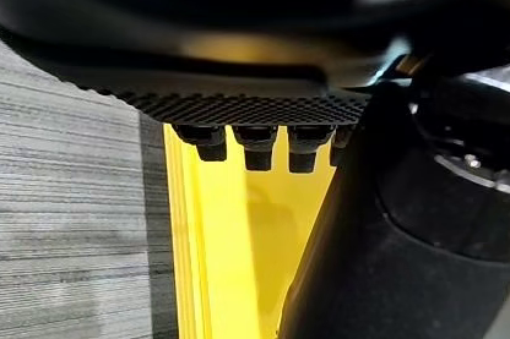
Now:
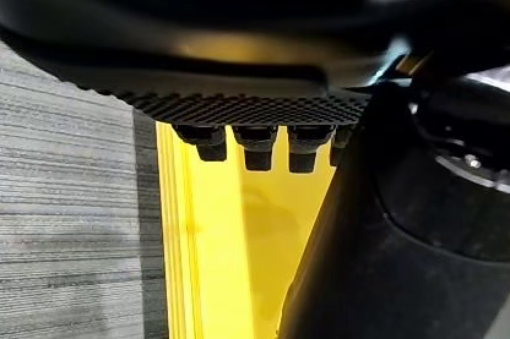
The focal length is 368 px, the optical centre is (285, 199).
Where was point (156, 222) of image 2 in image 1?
[163, 218]
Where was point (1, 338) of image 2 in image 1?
[17, 331]
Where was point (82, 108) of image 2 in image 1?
[90, 108]
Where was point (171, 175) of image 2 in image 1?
[177, 174]
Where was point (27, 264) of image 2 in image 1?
[40, 260]
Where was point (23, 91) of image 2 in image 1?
[33, 92]
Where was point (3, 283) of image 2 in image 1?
[17, 278]
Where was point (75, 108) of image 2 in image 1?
[83, 108]
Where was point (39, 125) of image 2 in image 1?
[50, 126]
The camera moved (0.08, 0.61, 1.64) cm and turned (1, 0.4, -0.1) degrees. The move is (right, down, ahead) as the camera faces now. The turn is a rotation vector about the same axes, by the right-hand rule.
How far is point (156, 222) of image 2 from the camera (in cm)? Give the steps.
Match in image 1: (163, 218)
Lens distortion: small
With the camera's turn undone = (163, 218) rotated by (-1, -0.4, 0.1) degrees = (160, 224)
Disparity in x = 160 − 156 = 4 px, too small to triangulate
Depth ≈ 59.4 cm
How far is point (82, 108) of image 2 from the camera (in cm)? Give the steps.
Match in image 1: (90, 108)
Lens distortion: small
With the camera's turn undone = (90, 108) rotated by (-1, -0.4, 0.1) degrees = (88, 114)
Disparity in x = 88 − 82 = 6 px, too small to triangulate
Depth ≈ 55.9 cm
